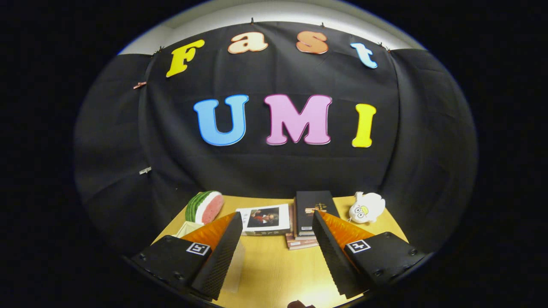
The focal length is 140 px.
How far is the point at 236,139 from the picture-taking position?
809 millimetres

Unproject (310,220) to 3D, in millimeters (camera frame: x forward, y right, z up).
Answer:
(477, 122, -264)

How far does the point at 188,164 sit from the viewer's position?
85.5cm

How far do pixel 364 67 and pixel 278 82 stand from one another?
1.887 feet

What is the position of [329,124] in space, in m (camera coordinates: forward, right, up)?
(0.750, 0.291, 0.234)

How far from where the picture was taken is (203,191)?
37.68 inches

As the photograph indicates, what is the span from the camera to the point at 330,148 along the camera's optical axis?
811mm

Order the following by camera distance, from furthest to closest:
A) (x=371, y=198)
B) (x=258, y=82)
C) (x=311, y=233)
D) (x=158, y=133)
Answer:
(x=158, y=133)
(x=258, y=82)
(x=371, y=198)
(x=311, y=233)

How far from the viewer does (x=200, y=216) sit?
1.718 ft

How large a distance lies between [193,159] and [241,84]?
0.643m

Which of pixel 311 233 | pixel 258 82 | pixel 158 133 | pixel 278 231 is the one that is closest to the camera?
pixel 311 233

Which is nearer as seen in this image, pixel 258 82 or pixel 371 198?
pixel 371 198

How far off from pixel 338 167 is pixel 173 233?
1.085 meters

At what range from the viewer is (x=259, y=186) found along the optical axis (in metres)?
0.934

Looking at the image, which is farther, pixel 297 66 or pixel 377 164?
pixel 377 164

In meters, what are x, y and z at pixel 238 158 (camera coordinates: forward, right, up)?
(0.862, -0.251, 0.005)

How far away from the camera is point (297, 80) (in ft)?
2.138

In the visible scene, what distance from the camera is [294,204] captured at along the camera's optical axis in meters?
0.622

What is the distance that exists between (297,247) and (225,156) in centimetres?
72.4

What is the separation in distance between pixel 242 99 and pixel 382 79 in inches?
36.61

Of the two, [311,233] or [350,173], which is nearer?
[311,233]

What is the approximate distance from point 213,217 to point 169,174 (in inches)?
25.36

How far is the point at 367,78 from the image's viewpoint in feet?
1.959
